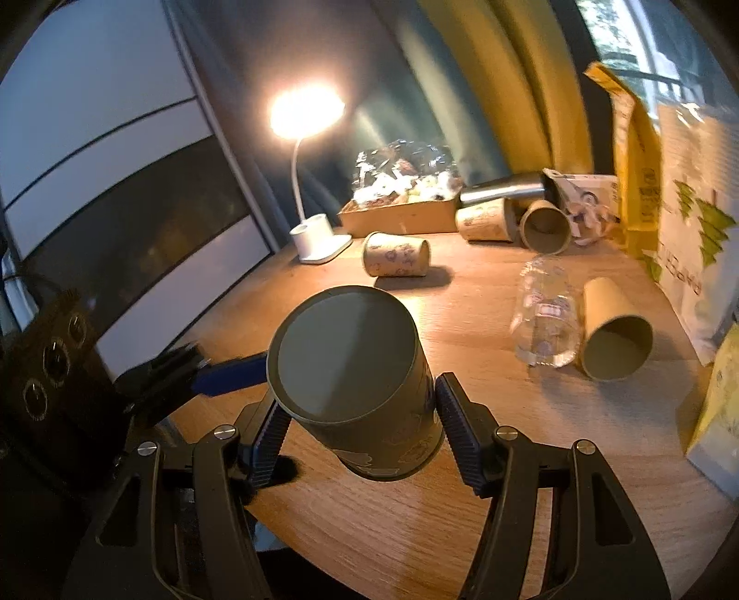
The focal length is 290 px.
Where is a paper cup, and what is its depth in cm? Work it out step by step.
Location: (388, 255)
Opposite edges: (362, 254), (429, 254)
Size in the image = 429 - 362 = 67 px
True size ~ 9.7 cm
Depth = focal length * true size / size in the image = 290 * 9.7 / 67 = 42.0 cm
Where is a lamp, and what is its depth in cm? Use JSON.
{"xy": [304, 111], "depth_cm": 39.4}
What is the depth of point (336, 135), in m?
0.552
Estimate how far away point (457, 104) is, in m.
0.367
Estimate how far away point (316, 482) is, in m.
0.208
